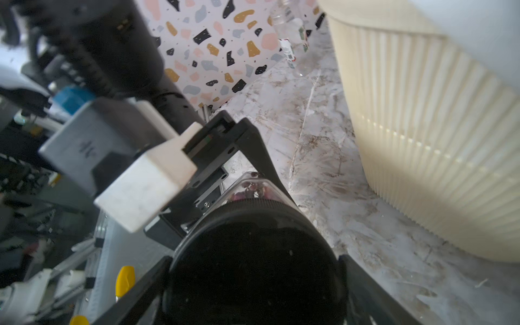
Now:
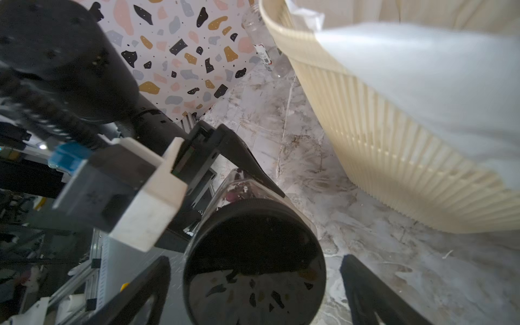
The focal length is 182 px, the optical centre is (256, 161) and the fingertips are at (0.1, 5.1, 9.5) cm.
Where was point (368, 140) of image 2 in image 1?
[415, 135]
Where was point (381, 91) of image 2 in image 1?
[472, 44]
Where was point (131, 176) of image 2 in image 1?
[136, 136]
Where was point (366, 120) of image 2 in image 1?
[424, 105]
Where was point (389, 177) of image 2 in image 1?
[420, 183]
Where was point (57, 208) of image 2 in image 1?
[45, 151]
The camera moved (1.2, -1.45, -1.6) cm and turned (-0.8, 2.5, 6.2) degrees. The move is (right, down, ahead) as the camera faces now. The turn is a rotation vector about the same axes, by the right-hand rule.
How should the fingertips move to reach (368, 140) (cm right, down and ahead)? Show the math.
Match in image 1: (415, 135)
Lens distortion: small
With the camera's turn undone = (415, 135) rotated by (0.8, -2.5, -6.2) degrees = (398, 117)
Parallax in x = 398 - 368 = 30 px
Pixels from centre = 398 - 256 = 142 px
Depth = (focal length * move right - pixels from centre * move ahead) / parallax = (182 * 1.2 - 142 * (-1.6)) / 30 = (218.4 - (-227.2)) / 30 = 445.6 / 30 = 14.9 cm
Right of the camera: about 9.2 cm
Down from the camera: about -1.5 cm
From the fingertips = (right, down, depth) - fingertips = (9.2, -1.5, 14.9) - (0.1, 5.1, 9.5) = (9.1, -6.6, 5.4) cm
If I closed now, would that point be between the fingertips? no
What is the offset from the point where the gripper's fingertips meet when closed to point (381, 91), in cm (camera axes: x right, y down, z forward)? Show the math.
Match in image 1: (472, 44)
Lens distortion: small
With the camera's turn undone = (472, 44) rotated by (0.8, -2.5, -6.2) degrees = (443, 25)
Parallax in y = 25 - 91 = -66 px
Pixels from centre = 25 - 161 = -136 px
Depth = (focal length * move down - pixels from centre * move ahead) / parallax = (182 * (-1.45) - (-136) * (-1.6)) / (-66) = (-263.9 - 217.6) / (-66) = -481.5 / (-66) = 7.3 cm
Right of the camera: about 5.0 cm
Down from the camera: about -2.6 cm
From the fingertips = (right, down, depth) - fingertips = (5.0, -2.6, 7.3) - (0.1, 5.1, 9.5) = (4.9, -7.7, -2.2) cm
If I closed now, would that point be between the fingertips? no
